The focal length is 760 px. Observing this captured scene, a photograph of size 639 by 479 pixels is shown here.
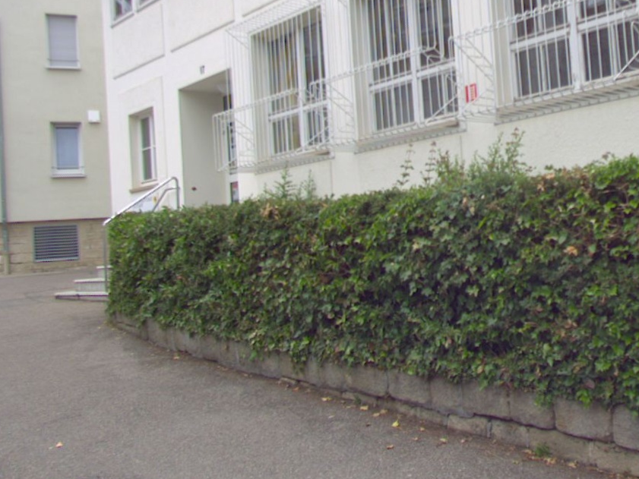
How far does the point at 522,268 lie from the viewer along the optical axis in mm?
3925

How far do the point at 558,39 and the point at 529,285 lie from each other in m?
4.36

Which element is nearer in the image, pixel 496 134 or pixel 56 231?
pixel 496 134

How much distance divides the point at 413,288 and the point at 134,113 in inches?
458

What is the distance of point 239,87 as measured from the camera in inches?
472

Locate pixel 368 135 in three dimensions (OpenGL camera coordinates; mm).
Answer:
(654, 1316, -9831)

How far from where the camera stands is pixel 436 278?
14.5ft

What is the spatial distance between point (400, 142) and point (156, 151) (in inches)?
259

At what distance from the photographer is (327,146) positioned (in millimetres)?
10596

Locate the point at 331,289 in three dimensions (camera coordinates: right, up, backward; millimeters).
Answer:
(96, -330, -5258)

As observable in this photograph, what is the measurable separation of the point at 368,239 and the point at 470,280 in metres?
0.96

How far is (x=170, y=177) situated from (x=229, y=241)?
8011mm

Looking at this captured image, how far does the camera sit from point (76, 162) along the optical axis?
22.2 meters

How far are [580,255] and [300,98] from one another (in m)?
6.77

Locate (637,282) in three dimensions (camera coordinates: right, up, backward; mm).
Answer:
(1496, -206, -3405)

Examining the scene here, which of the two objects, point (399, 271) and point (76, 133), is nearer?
point (399, 271)

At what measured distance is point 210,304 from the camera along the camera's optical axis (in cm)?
665

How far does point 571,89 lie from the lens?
7.28m

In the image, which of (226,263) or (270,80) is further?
(270,80)

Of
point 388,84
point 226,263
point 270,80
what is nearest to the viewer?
point 226,263

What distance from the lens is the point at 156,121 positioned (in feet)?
47.0

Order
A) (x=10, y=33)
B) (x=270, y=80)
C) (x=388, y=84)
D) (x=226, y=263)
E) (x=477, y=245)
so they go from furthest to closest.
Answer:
(x=10, y=33), (x=270, y=80), (x=388, y=84), (x=226, y=263), (x=477, y=245)

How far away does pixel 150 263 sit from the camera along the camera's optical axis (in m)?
7.81
